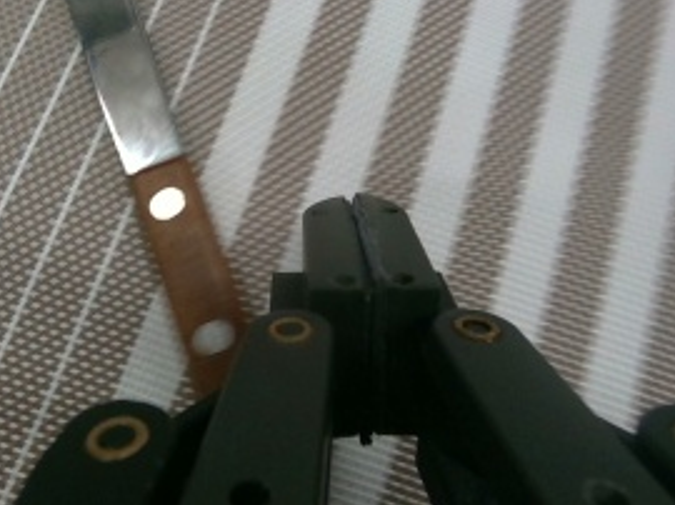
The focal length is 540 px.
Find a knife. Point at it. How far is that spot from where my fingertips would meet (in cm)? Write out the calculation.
Where the fingertips would meet: at (341, 251), depth ≈ 11.2 cm
Knife: at (146, 146), depth ≈ 11.7 cm
Forward = object depth - fingertip depth = 11.7 - 11.2 = 0.5 cm
Right of the fingertips ≈ -4.2 cm
Down from the fingertips ≈ -2.2 cm
Straight-line distance = √(forward² + right² + down²) = √(0.5² + (-4.2)² + (-2.2)²) = 4.8 cm
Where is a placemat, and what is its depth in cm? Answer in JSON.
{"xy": [543, 161], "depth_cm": 12.8}
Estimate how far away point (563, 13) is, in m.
0.14
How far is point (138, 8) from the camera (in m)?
0.13
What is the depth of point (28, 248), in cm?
11.5
